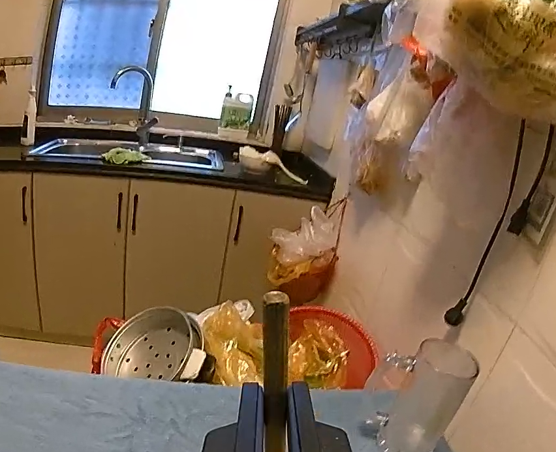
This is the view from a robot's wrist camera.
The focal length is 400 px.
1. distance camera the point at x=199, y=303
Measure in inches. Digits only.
58.9
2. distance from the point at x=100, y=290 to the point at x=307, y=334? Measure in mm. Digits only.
882
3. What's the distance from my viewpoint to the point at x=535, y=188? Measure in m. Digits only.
0.520
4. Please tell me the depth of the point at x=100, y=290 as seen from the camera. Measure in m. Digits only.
1.410
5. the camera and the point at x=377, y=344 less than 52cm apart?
no
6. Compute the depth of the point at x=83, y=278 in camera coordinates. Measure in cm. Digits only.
138.0
